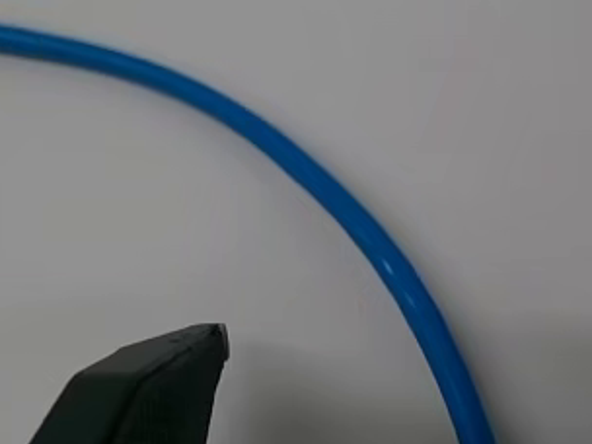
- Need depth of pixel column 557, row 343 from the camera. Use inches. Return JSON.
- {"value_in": 4}
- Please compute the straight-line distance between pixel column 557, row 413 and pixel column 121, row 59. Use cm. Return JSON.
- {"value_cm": 10}
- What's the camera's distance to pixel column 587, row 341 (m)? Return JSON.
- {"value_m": 0.11}
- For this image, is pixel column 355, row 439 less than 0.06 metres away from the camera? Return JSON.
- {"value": false}
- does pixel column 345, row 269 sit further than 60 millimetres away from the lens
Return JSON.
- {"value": true}
